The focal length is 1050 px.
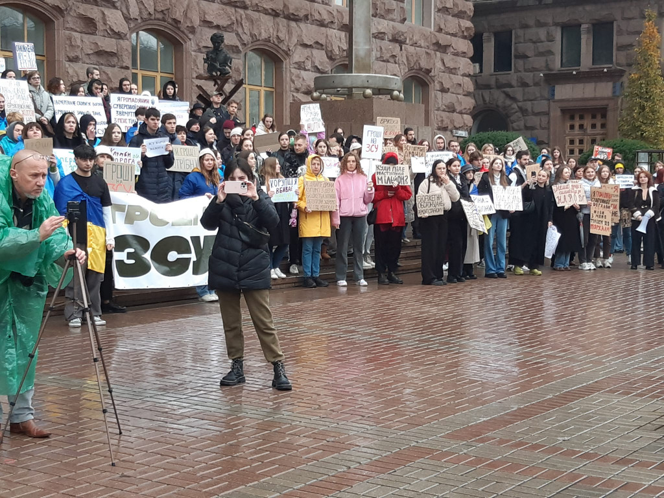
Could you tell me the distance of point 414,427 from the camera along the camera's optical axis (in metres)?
7.46

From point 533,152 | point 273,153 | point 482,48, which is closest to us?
point 273,153

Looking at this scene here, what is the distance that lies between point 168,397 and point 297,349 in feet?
7.75

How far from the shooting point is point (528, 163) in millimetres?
19797

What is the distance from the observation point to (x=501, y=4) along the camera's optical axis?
42.2 m

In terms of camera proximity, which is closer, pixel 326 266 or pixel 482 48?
pixel 326 266

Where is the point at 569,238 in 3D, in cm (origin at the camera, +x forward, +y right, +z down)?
(1936, 440, -20)

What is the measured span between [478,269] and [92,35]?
9171mm

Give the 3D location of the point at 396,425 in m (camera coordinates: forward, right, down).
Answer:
(7.52, 0.46, 1.27)

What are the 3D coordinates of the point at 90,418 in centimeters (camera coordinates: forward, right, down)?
(771, -178, 125)

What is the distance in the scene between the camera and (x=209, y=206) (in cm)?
898

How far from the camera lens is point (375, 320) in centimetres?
1273

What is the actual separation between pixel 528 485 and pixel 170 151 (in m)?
9.81

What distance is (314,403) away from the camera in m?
8.27

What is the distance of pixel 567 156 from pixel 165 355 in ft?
107

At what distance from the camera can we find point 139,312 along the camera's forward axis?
13344 millimetres

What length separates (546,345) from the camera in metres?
11.1

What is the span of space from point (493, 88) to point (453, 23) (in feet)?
29.0

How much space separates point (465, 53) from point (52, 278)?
94.0 feet

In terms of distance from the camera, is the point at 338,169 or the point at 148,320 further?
the point at 338,169

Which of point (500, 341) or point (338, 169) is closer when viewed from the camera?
point (500, 341)

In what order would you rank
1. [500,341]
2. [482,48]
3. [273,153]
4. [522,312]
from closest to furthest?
[500,341]
[522,312]
[273,153]
[482,48]

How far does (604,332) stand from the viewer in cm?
1198
